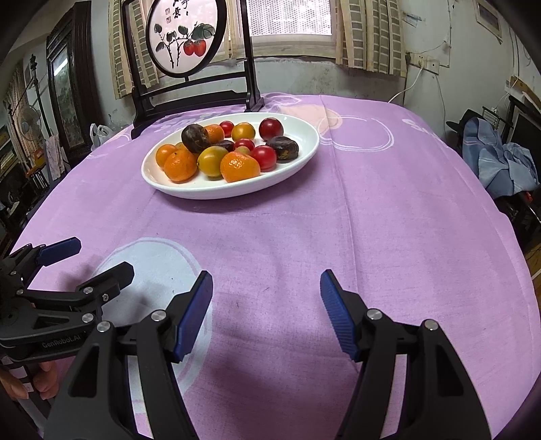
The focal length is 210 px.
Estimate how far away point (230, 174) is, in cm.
20.8
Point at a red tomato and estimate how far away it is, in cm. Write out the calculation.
Location: (263, 153)
Edge pixels: (257, 146), (273, 166)
Span in pixels = √((273 - 257)² + (166 - 146)²) = 26 px
Real span ≈ 3.0 cm
Depth = focal length · real span / span in pixels = 210 · 3.0 / 26 = 24.2 cm
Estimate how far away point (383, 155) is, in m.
0.262
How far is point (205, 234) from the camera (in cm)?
19.3
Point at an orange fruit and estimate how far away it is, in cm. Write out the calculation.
Location: (237, 167)
Edge pixels: (220, 169), (257, 161)
Span in pixels = √((257 - 220)² + (169 - 161)²) = 38 px
Real span ≈ 4.0 cm
Depth = focal length · real span / span in pixels = 210 · 4.0 / 38 = 22.1 cm
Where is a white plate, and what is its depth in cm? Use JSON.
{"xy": [202, 188], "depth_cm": 18.4}
